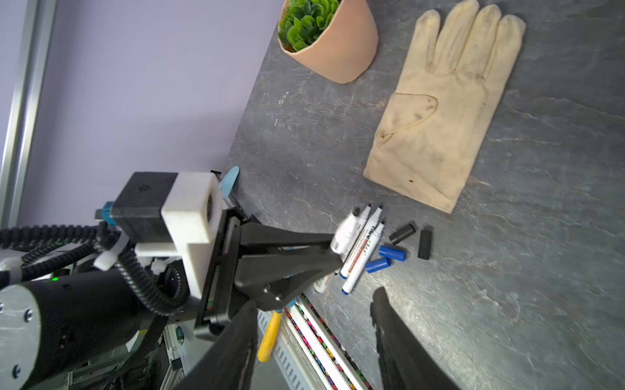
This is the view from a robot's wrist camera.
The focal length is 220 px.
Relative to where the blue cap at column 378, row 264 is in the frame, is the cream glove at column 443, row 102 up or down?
up

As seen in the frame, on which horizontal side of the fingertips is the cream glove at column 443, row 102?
right

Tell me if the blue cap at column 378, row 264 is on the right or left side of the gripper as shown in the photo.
right

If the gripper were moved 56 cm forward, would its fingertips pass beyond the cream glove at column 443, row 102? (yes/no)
Yes

